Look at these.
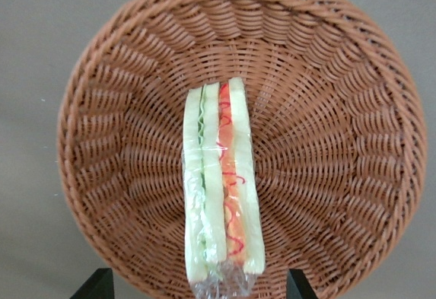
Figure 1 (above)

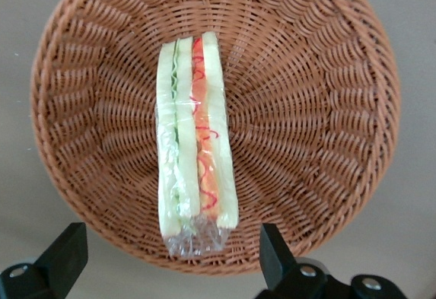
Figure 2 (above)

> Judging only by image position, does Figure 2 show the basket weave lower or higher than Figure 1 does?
higher
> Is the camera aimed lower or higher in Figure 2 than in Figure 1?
lower
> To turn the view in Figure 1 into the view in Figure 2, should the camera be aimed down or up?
down
